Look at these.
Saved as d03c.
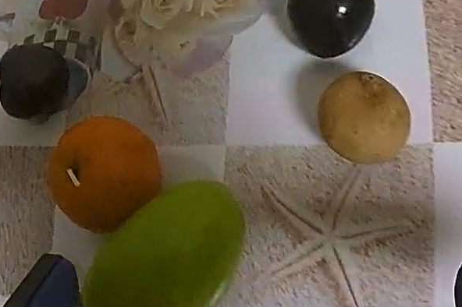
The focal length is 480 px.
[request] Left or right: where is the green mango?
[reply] left
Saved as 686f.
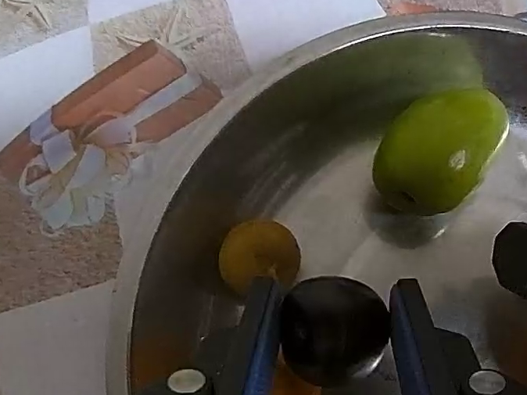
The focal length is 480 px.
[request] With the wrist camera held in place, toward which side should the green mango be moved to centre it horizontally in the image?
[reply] left
